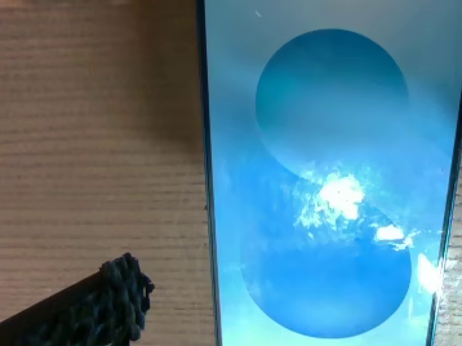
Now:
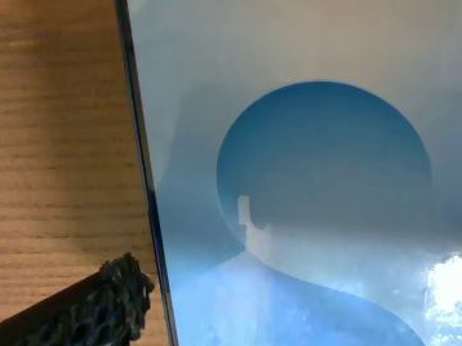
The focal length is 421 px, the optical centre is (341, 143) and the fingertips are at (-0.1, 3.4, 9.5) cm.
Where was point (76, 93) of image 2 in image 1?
[154, 39]
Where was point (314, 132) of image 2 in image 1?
[327, 67]
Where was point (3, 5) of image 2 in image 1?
out of view
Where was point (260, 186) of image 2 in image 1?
[286, 107]
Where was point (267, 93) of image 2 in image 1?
[297, 36]
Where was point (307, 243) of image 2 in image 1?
[318, 152]
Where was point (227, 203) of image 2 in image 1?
[262, 121]
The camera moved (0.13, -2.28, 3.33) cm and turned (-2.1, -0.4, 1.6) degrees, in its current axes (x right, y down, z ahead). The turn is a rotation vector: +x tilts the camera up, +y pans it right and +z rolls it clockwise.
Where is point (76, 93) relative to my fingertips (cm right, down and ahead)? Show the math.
In image 1: (154, 39)
Lens distortion: small
Without the rotation = (154, 39) rotated by (2.1, 0.4, -1.6) degrees = (153, 28)
Parallax in x = 153 - 76 = 77 px
Pixels from centre = 153 - 341 = -188 px
Depth = (focal length * move right - pixels from centre * move ahead) / parallax = (421 * 0.13 - (-188) * 3.33) / 77 = (54.73 - (-626.04)) / 77 = 680.77 / 77 = 8.8 cm
Right of the camera = (x - centre x) * depth / focal length = (76 - 341) * 8.8 / 421 = -5.5 cm
Down from the camera = (y - centre y) * depth / focal length = (93 - 143) * 8.8 / 421 = -1.0 cm
From the fingertips = (right, down, depth) - fingertips = (-5.5, -1.0, 8.8) - (-0.1, 3.4, 9.5) = (-5.4, -4.4, -0.7) cm
Between the fingers? no
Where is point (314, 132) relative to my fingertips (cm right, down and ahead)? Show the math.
In image 1: (327, 67)
Lens distortion: small
Without the rotation = (327, 67) rotated by (2.1, 0.4, -1.6) degrees = (328, 51)
Parallax in y = 51 - 132 = -81 px
Pixels from centre = 51 - 143 = -92 px
Depth = (focal length * move down - pixels from centre * move ahead) / parallax = (421 * (-2.28) - (-92) * 3.33) / (-81) = (-959.88 - (-306.36)) / (-81) = -653.52 / (-81) = 8.1 cm
Right of the camera = (x - centre x) * depth / focal length = (314 - 341) * 8.1 / 421 = -0.5 cm
Down from the camera = (y - centre y) * depth / focal length = (132 - 143) * 8.1 / 421 = -0.2 cm
From the fingertips = (right, down, depth) - fingertips = (-0.5, -0.2, 8.1) - (-0.1, 3.4, 9.5) = (-0.4, -3.6, -1.4) cm
Between the fingers? no
